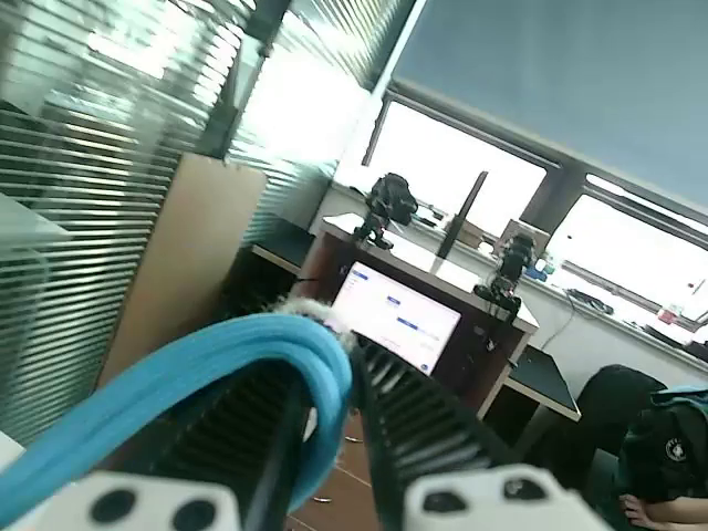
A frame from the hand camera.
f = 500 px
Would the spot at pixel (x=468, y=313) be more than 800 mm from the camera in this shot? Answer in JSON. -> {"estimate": true}
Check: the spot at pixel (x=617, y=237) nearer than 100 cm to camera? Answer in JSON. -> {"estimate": false}
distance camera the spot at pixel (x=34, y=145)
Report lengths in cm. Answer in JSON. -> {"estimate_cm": 79.4}
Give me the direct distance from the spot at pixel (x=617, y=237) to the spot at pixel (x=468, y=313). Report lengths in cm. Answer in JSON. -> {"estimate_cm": 91.7}
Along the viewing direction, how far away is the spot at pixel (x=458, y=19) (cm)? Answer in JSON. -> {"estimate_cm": 178.4}
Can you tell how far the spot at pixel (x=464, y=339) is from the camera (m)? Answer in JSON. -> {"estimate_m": 1.324}
